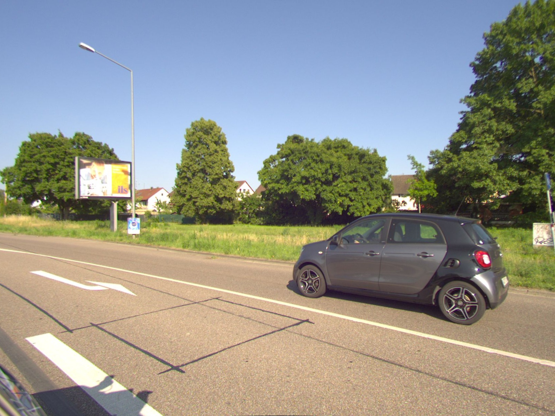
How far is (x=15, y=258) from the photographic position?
12352mm

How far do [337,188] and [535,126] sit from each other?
1732 cm

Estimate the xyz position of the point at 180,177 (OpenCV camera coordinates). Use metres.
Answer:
(-13.24, -4.02, 47.33)

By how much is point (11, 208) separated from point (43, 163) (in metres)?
29.3

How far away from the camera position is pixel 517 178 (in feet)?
103

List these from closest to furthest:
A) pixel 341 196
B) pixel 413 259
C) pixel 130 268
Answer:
1. pixel 413 259
2. pixel 130 268
3. pixel 341 196

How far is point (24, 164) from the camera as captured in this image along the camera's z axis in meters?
53.9

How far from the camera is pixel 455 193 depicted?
37.4 meters

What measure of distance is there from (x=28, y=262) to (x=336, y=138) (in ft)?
113

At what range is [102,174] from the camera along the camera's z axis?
24.8m

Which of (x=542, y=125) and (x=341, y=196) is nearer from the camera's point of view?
(x=542, y=125)

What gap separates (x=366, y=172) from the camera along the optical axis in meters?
36.5

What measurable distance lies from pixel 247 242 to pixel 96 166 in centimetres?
1497

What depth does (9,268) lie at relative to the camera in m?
10.0

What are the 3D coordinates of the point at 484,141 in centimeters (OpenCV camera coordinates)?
(1937, -600, 3224)

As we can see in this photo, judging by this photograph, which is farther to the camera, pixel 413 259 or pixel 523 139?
pixel 523 139

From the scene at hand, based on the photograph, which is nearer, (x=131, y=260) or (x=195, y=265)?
(x=195, y=265)

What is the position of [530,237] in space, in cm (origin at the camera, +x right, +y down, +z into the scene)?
(323, 37, 440)

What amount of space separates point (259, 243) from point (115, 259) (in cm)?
590

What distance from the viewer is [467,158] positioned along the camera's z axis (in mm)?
31322

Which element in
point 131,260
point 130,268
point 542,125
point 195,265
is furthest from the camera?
point 542,125

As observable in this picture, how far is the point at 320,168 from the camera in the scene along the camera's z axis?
3500 cm

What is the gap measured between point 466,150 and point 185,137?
3654 centimetres
